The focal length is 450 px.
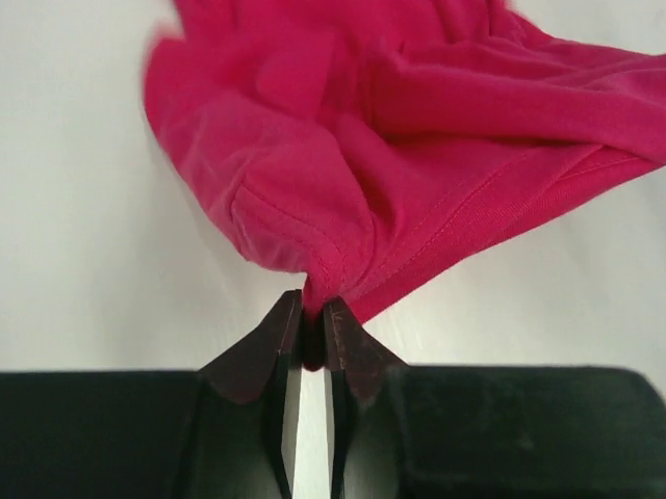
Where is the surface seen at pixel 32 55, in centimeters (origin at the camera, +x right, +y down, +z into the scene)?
(-19.0, -12.3, 27.6)

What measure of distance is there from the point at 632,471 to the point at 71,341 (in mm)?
288

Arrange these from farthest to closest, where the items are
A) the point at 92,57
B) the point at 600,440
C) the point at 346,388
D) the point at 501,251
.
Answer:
the point at 501,251
the point at 92,57
the point at 346,388
the point at 600,440

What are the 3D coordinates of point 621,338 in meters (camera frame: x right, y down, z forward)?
(0.224, 0.069, 0.352)

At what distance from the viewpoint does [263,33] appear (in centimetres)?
26.8

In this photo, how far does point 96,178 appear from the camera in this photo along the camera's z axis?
0.27m

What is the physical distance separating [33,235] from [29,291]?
34 mm

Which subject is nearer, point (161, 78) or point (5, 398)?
point (5, 398)

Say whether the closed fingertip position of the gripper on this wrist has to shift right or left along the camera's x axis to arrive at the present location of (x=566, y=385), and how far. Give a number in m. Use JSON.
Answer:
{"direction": "right", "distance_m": 0.026}

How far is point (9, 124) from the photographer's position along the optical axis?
26.7 cm

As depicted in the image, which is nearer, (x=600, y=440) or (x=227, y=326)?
(x=600, y=440)

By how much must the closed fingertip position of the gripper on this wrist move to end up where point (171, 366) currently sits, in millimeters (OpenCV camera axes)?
(-90, 52, 120)

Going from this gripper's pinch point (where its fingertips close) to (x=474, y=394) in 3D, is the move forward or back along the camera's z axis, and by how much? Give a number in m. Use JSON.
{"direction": "back", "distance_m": 0.115}

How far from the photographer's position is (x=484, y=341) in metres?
0.32

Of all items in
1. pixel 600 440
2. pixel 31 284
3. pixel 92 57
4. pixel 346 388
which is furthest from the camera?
pixel 92 57

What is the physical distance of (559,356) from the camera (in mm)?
336

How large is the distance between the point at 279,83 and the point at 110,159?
11.8 centimetres

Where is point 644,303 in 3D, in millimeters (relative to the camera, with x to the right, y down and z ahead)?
(248, 43, 363)

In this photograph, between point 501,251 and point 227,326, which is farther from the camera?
point 501,251

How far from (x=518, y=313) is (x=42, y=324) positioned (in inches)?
12.45

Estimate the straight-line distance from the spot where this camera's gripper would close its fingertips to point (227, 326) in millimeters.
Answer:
147

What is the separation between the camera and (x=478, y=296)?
1.073ft

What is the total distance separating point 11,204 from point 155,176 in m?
0.08

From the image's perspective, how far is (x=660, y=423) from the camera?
33 millimetres

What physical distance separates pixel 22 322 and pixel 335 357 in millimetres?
243

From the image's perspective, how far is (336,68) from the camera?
0.869 ft

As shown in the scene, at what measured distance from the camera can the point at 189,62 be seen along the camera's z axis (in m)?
0.27
